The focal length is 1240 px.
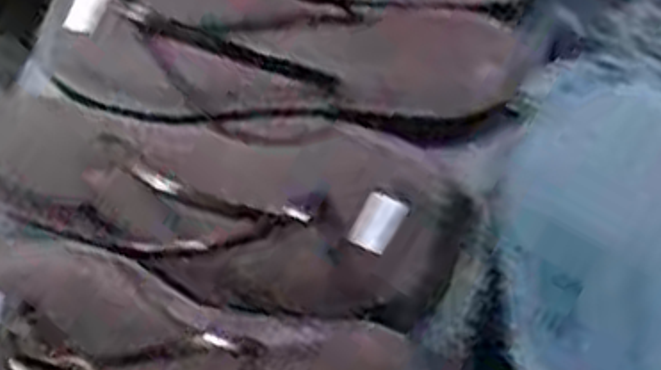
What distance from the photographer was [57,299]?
1.872ft

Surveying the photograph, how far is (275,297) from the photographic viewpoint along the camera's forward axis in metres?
0.529

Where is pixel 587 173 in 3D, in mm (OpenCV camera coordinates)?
(106, -5, 529)

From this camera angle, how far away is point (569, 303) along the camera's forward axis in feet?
1.672

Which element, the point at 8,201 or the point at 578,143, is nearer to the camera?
the point at 578,143

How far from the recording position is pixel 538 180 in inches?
21.07

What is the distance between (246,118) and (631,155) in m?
0.166

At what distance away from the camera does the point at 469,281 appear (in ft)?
1.702

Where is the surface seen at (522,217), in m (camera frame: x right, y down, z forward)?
(0.080, 0.014, 0.529)

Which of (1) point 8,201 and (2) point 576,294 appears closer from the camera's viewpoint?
(2) point 576,294

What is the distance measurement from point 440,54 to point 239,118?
0.309 ft

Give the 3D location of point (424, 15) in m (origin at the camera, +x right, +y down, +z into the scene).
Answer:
(0.043, -0.078, 0.577)

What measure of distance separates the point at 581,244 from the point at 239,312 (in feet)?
0.473

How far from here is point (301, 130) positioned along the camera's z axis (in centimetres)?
55.0

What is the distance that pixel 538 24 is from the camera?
0.580m

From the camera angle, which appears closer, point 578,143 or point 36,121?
point 578,143

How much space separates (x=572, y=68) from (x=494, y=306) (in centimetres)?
11.6

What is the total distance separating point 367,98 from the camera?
21.90 inches

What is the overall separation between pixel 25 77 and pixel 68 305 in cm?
13.2

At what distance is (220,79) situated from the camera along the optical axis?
0.568m

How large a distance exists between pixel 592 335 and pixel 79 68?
27.5cm
